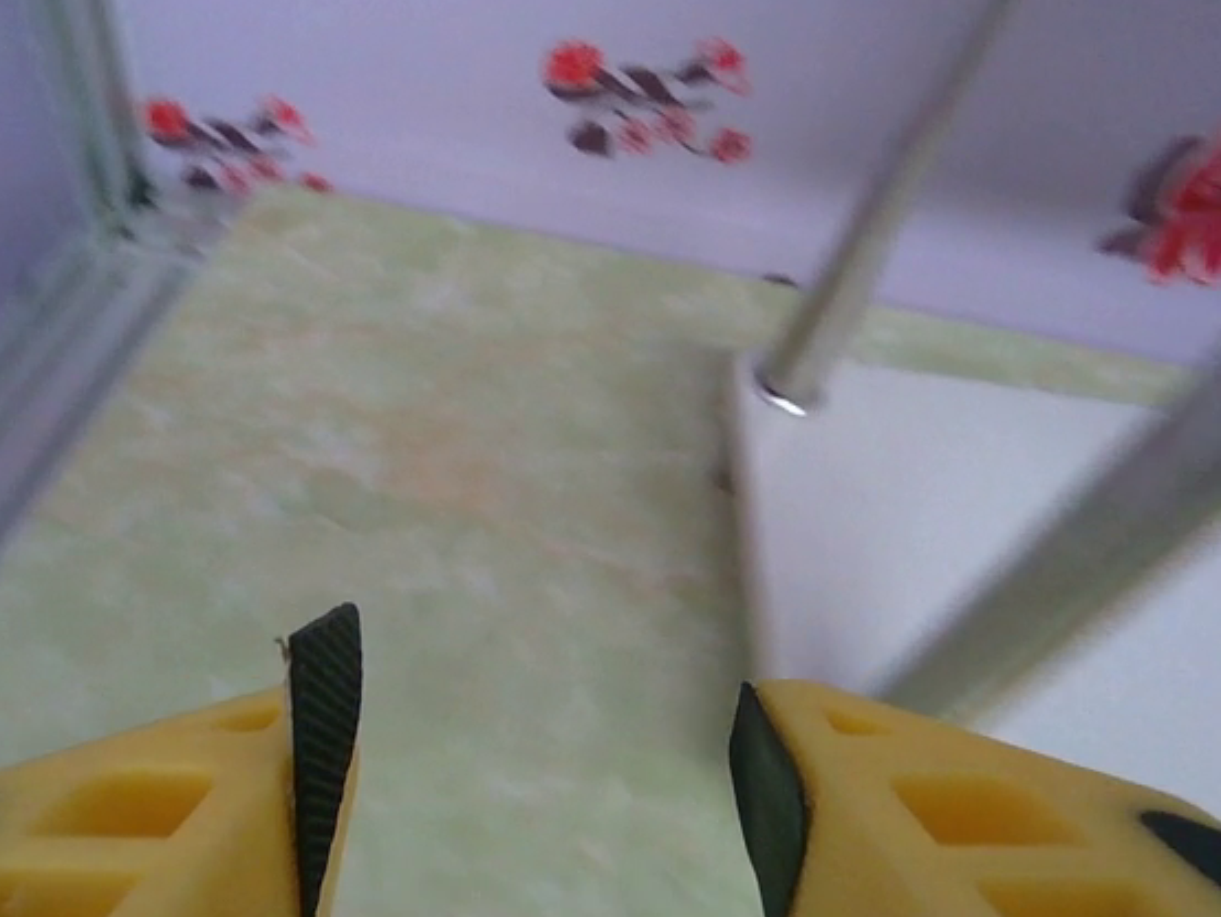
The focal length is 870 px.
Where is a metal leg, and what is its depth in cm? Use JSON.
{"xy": [1182, 475], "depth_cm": 13.5}
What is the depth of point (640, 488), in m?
0.40
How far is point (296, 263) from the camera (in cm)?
47.2
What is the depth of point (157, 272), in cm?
47.5
